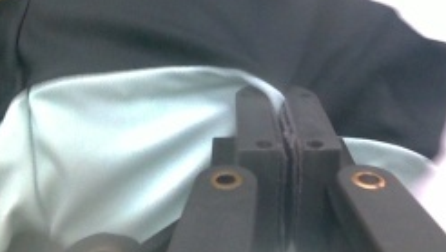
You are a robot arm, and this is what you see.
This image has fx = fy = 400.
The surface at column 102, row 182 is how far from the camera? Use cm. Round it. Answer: 14 cm
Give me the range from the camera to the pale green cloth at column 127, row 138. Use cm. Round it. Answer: 14 cm
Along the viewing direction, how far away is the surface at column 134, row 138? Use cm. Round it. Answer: 14 cm
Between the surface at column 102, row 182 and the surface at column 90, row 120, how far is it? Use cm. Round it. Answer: 2 cm
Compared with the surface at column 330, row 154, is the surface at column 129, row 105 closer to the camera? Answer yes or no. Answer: no
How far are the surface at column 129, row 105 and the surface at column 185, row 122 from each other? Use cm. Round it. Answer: 2 cm
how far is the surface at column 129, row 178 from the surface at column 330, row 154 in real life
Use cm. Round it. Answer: 8 cm
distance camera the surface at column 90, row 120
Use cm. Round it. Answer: 14 cm
